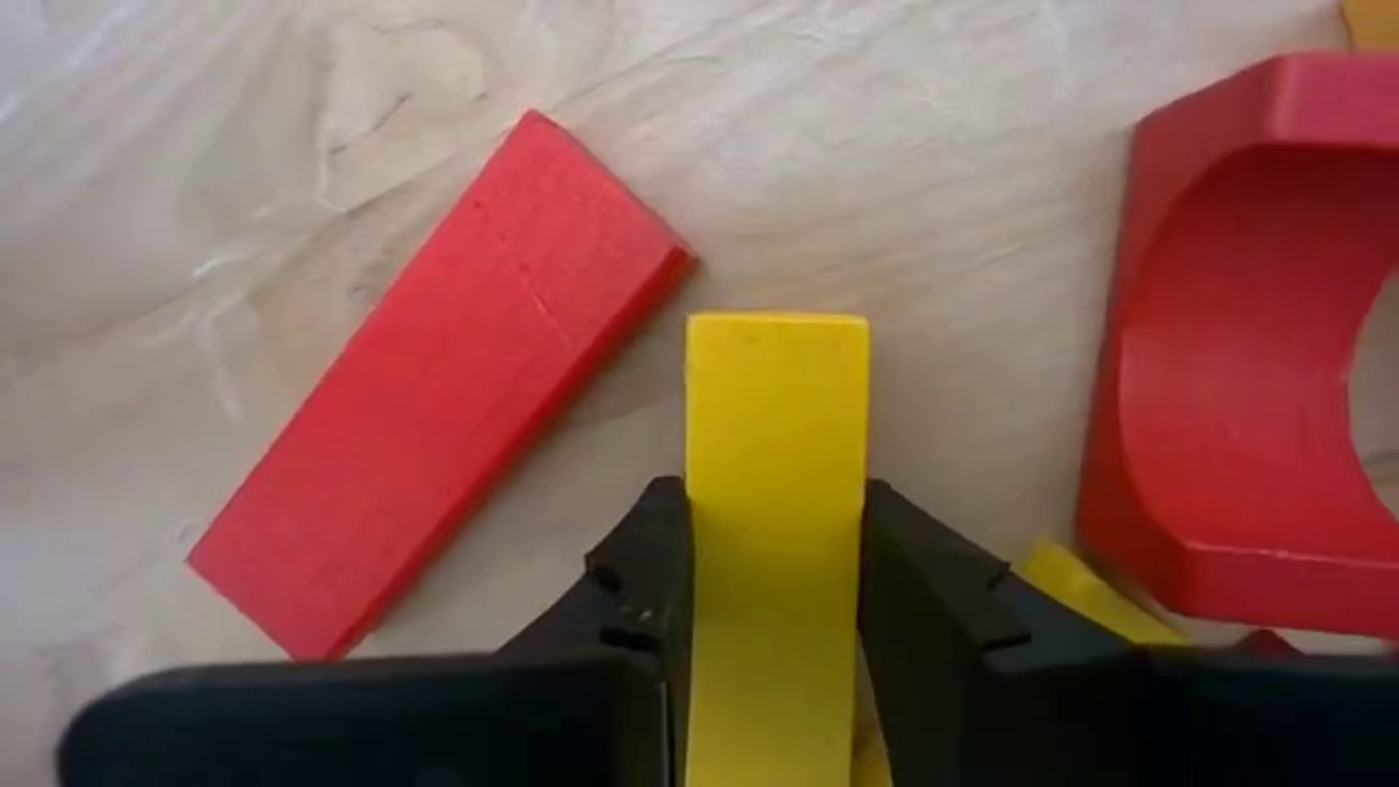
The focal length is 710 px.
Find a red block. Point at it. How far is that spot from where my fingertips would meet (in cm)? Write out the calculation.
Where the fingertips would meet: at (771, 525), depth ≈ 11.0 cm
Red block: at (427, 412), depth ≈ 10.1 cm
Forward = object depth − fingertip depth = 10.1 − 11.0 = -0.9 cm
Right of the fingertips ≈ -5.0 cm
Down from the fingertips ≈ -1.8 cm
Total distance = √(forward² + right² + down²) = √((-0.9)² + (-5.0)² + (-1.8)²) = 5.4 cm
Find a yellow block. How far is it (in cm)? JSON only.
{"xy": [777, 473], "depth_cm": 9.0}
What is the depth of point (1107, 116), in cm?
9.7
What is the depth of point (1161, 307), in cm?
8.8
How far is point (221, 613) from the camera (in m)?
0.13
